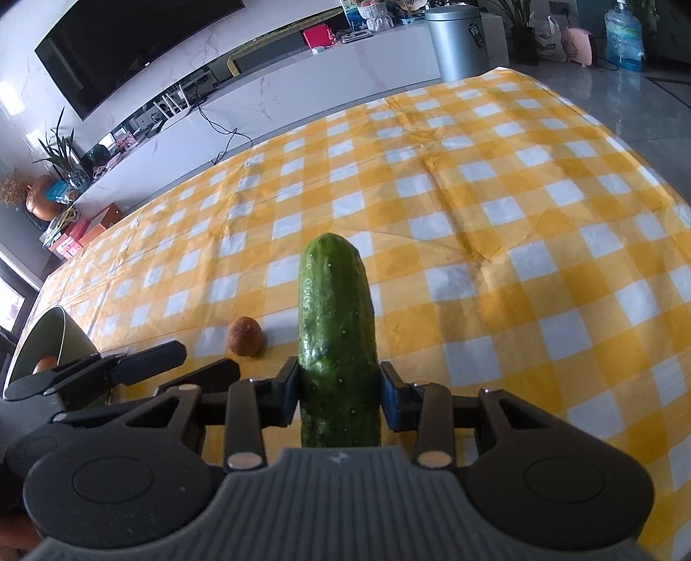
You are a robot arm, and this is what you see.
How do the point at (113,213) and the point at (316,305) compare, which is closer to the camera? The point at (316,305)
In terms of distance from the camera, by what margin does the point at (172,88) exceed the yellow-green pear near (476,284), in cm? Not visible
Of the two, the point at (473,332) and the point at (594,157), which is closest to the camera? The point at (473,332)
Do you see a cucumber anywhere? Yes
